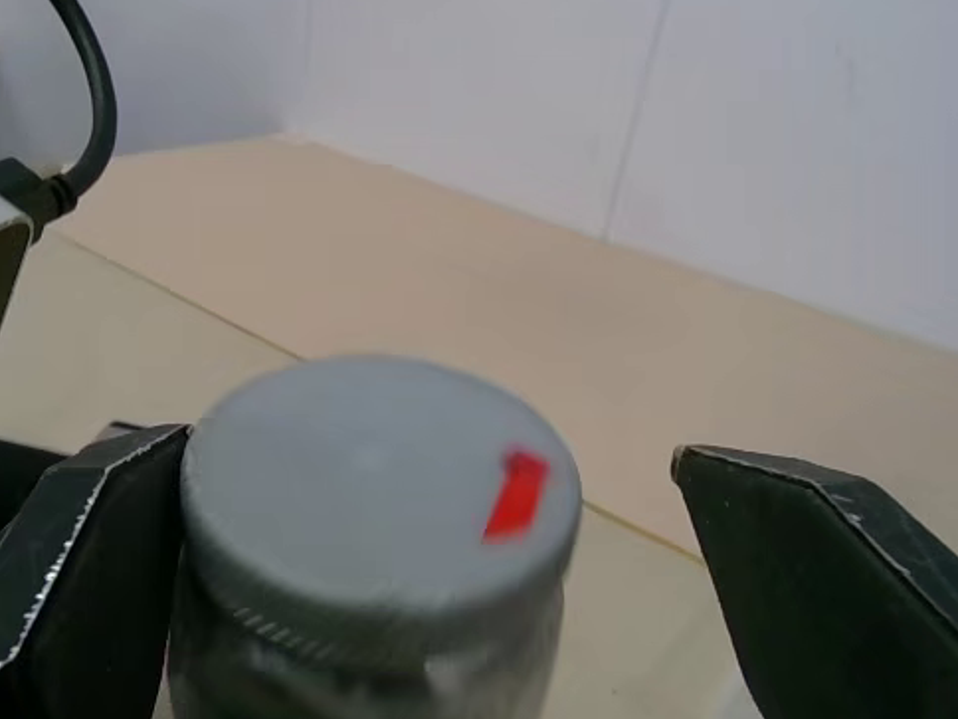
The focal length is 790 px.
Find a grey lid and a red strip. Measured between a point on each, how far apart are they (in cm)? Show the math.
Grey lid: at (345, 480), depth ≈ 8.6 cm
Red strip: at (517, 504), depth ≈ 8.5 cm
Offset across the image ≈ 1.9 cm
Depth offset = 8.6 - 8.5 = 0.1 cm
Distance = √(offset across the image² + depth offset²) = √(1.9² + 0.1²) = 1.9 cm
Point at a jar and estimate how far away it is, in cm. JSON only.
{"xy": [381, 506], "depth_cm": 8.3}
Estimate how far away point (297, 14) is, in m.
0.794
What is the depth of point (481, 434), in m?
0.094
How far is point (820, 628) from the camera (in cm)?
7.2
